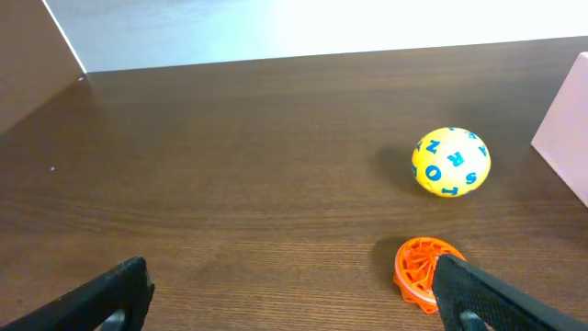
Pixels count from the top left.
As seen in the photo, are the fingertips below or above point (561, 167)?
below

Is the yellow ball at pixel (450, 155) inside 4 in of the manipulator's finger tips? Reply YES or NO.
NO

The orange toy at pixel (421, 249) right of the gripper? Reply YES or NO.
YES

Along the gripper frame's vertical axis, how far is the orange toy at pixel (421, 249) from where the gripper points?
down by 8.5 cm

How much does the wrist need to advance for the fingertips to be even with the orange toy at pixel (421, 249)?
about 10.6 cm

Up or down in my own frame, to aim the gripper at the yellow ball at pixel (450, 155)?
down

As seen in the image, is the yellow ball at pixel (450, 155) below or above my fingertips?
above

